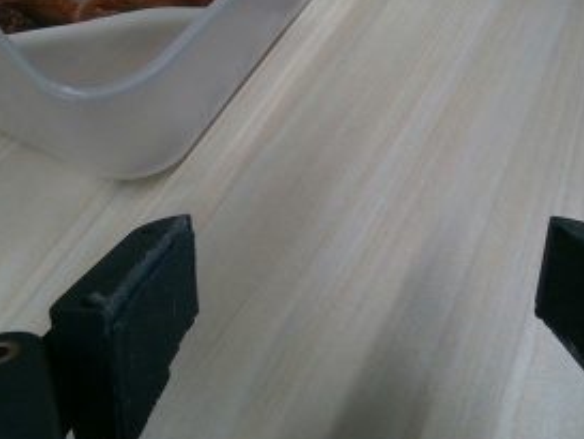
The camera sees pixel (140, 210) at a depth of 159 mm.
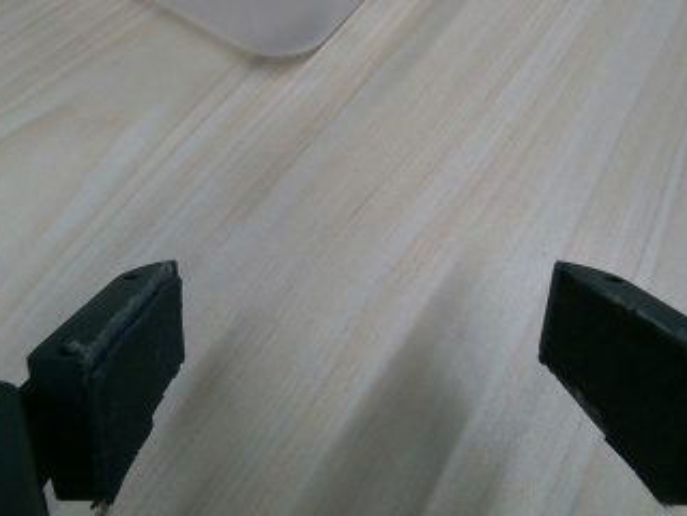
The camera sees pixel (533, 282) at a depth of 140 mm.
